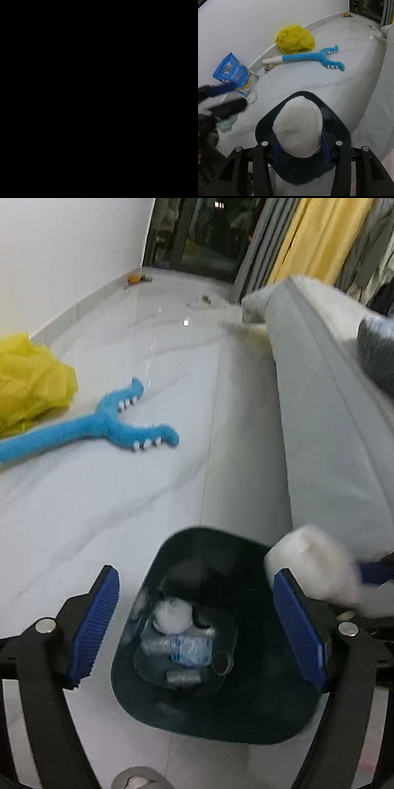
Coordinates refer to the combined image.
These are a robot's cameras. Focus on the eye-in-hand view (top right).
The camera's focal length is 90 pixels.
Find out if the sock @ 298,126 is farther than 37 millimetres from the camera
Yes
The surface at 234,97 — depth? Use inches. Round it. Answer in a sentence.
The distance between the lens and the surface at 234,97 is 29 inches.
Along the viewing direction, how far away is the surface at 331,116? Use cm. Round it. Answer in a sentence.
The surface at 331,116 is at a depth of 22 centimetres.
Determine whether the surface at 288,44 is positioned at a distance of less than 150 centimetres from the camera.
Yes
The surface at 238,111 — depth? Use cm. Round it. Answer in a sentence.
The z-distance from the camera to the surface at 238,111 is 9 centimetres.
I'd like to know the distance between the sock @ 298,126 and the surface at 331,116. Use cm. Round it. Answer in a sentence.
The distance from the sock @ 298,126 to the surface at 331,116 is 17 centimetres.
